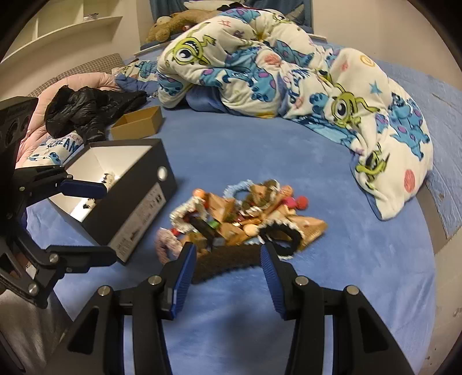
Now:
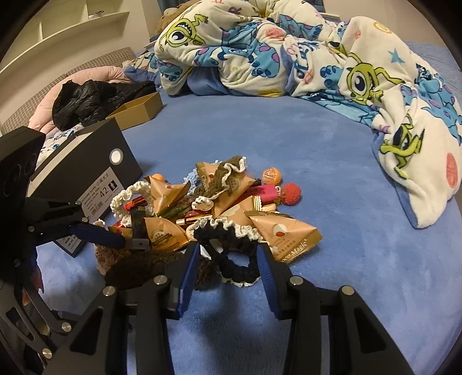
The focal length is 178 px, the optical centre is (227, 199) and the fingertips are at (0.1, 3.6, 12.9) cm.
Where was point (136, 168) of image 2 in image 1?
[173, 183]
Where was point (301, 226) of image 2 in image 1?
[315, 220]
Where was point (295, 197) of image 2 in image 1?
[305, 205]
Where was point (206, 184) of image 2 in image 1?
[257, 199]
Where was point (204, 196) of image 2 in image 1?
[257, 207]
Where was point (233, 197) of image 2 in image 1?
[272, 206]
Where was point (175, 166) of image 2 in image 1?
[209, 180]
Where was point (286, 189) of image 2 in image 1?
[299, 200]
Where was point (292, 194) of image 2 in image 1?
[303, 203]
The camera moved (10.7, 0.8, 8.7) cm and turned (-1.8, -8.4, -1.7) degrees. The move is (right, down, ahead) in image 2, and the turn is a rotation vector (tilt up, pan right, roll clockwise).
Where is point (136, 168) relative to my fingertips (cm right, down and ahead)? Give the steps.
In image 1: (173, 183)
Lens distortion: too large to triangulate
Depth by eye ≈ 28.6 cm
Right of the camera ≈ -16.5 cm
Down from the camera ≈ -5.5 cm
Offset = (right, down, depth) − fingertips = (-16.5, -5.5, 28.6) − (0.1, 3.6, 12.9) = (-16.6, -9.1, 15.7) cm
Would the fingertips close on that exact spot? no
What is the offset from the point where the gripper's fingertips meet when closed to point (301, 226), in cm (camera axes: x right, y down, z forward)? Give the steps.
In image 1: (315, 220)
Lens distortion: too large to triangulate
Depth by eye ≈ 13.3 cm
Right of the camera ≈ 5.9 cm
Down from the camera ≈ 2.2 cm
Offset = (right, down, depth) − fingertips = (5.9, 2.2, 13.3) − (0.1, 3.6, 12.9) = (5.8, -1.4, 0.4) cm
Would the fingertips close on that exact spot? no
